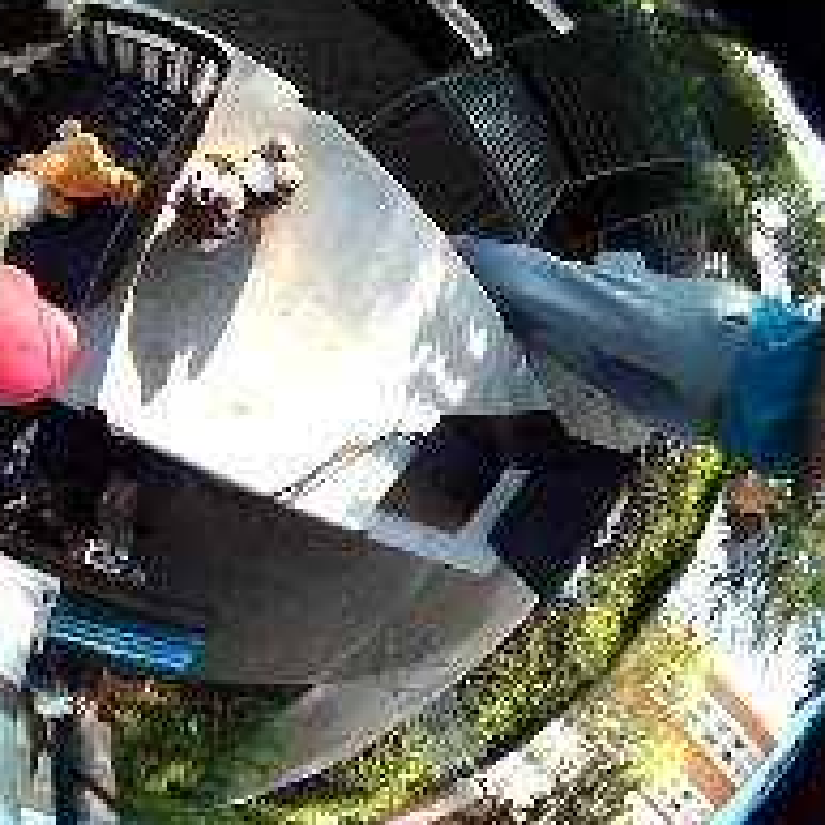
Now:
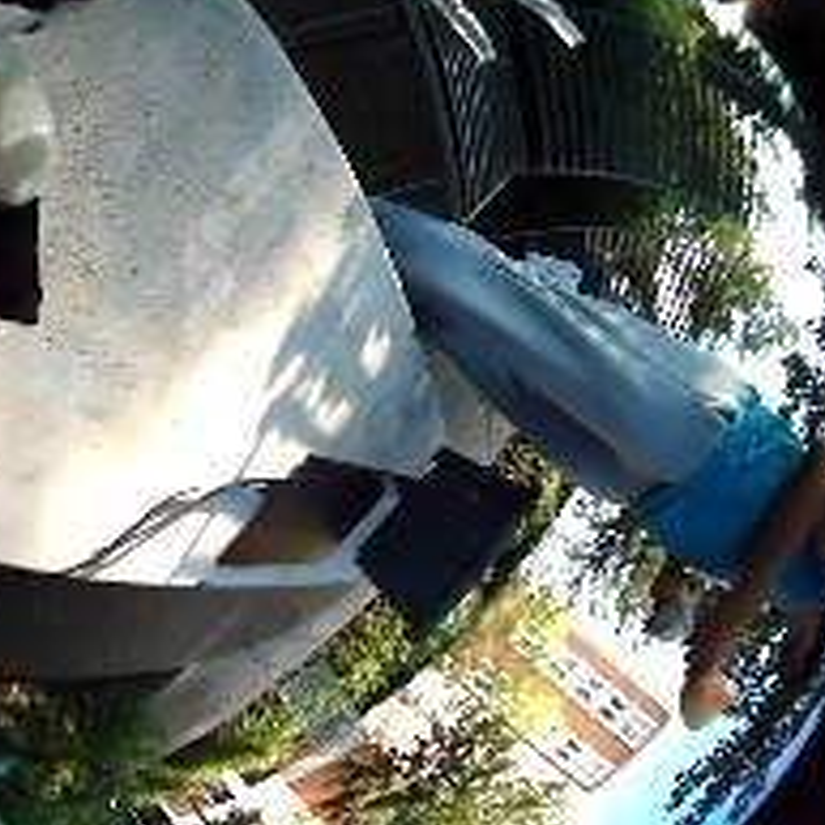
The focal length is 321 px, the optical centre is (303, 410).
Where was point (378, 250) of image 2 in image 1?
[465, 271]
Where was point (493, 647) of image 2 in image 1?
[630, 695]
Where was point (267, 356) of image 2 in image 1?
[405, 345]
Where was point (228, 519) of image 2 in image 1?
[387, 467]
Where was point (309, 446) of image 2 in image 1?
[442, 408]
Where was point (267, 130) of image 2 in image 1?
[388, 218]
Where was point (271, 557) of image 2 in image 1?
[418, 516]
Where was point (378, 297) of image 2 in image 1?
[471, 302]
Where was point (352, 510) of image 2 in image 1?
[482, 481]
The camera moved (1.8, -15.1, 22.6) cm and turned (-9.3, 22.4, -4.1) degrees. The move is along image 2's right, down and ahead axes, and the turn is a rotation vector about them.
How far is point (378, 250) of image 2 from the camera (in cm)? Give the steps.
Same point in image 1: (465, 271)
Lens distortion: too large to triangulate
Depth ≈ 37.7 cm
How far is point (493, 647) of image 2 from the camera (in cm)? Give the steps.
Same point in image 1: (630, 695)
Lens distortion: too large to triangulate
Depth ≈ 431.6 cm
